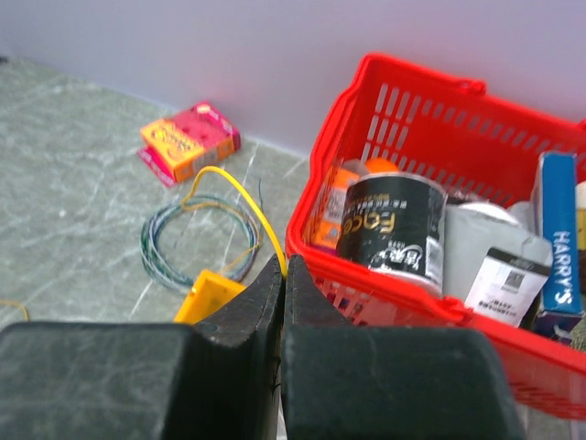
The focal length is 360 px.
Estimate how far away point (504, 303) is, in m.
0.329
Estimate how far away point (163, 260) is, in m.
0.517
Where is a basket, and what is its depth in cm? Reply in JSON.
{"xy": [426, 119], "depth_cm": 49.4}
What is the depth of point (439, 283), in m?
0.310
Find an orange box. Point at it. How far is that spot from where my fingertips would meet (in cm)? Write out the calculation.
Where the fingertips would meet: pixel (286, 262), depth ≈ 14.9 cm
Orange box: pixel (188, 141), depth ≈ 60.2 cm
Ahead = object depth − fingertip depth = 60.2 − 14.9 = 45.3 cm
Right of the fingertips ≈ -18.2 cm
Down from the fingertips ≈ -14.6 cm
Straight-line distance = √(ahead² + right² + down²) = √(45.3² + (-18.2)² + (-14.6)²) = 51.0 cm
